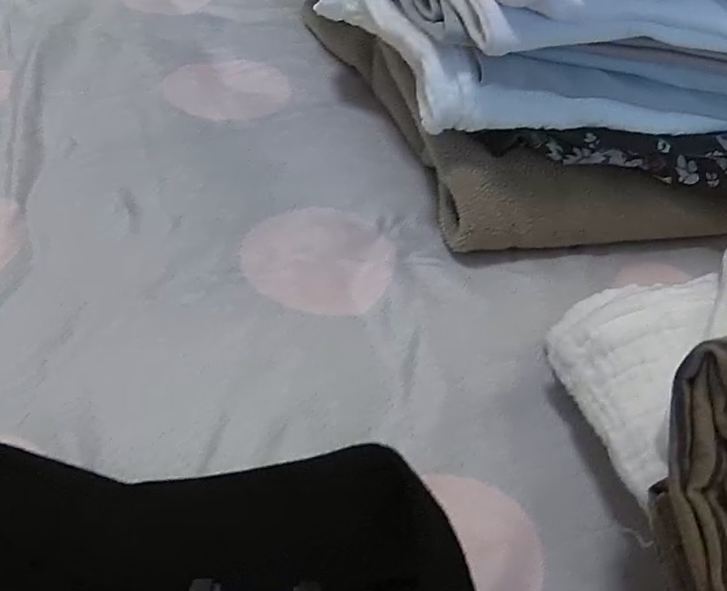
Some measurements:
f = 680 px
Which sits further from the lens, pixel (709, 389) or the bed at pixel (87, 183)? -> The bed at pixel (87, 183), by depth.
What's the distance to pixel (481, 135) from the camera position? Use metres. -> The depth is 0.311m.
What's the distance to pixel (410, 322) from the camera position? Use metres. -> About 0.294m from the camera.
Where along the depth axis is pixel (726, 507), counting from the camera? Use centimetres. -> I'd estimate 15.3cm.
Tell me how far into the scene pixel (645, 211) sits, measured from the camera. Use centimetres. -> Somewhere near 33.9cm.
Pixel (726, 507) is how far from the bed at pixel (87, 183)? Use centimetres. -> Around 30.8cm.
